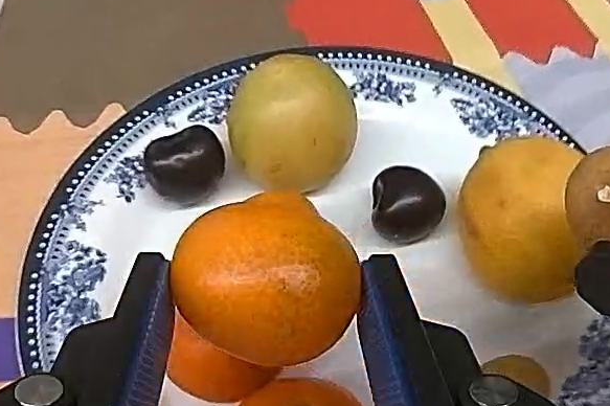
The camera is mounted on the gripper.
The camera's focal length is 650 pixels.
Set the gripper width for the large orange at (263,277): how wide is it? A rough figure will do. Say it as you would aloud.
Thirty-two millimetres.
Could you estimate how far the blue-and-white plate is from the camera? A rough figure will do. Say it as you would aloud.
Two hundred sixty-five millimetres.
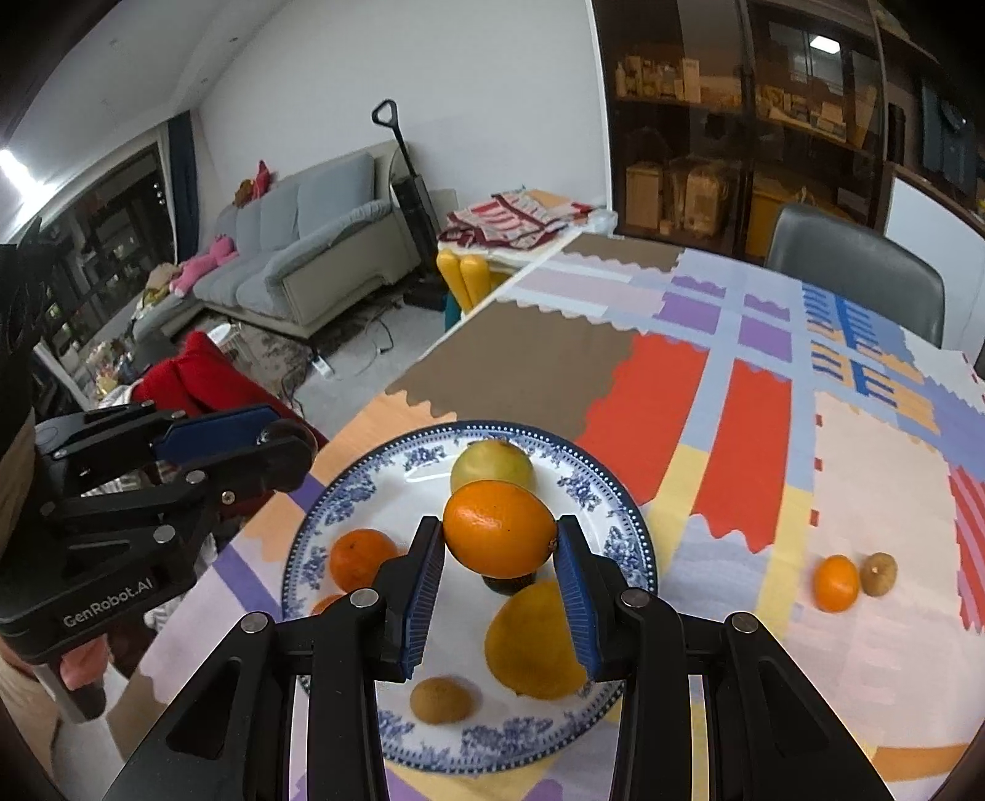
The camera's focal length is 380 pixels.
Could you estimate how far the yellow-green fruit at (487,460) is from the camera? A rough figure will do. Say it as you would aloud.
Two hundred three millimetres.
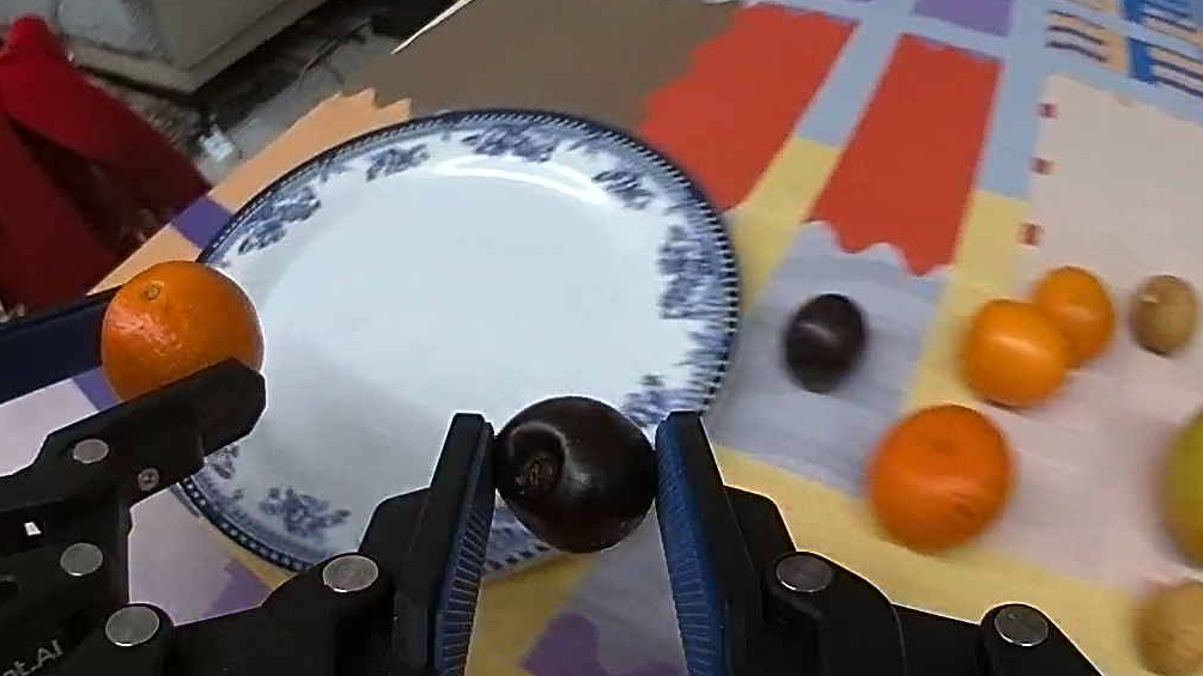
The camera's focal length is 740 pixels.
Could you estimate how far the small brown fruit at (1164,311) is from the camera? A rough figure will do. Say it as you would aloud.
One hundred ninety-nine millimetres.
